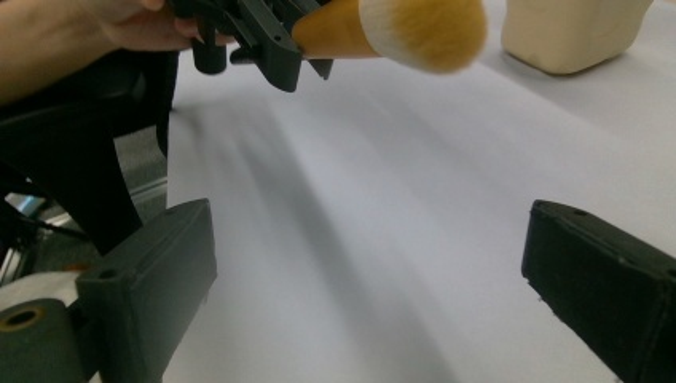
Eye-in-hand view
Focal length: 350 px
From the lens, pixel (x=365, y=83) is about thirty-three centimetres away.
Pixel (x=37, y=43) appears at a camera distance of twenty-six centimetres.
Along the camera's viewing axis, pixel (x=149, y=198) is one hundred thirty centimetres out.
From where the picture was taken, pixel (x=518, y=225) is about twenty centimetres away.
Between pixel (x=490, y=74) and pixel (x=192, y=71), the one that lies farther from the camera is pixel (x=192, y=71).
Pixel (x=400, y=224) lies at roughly twenty-one centimetres from the camera.
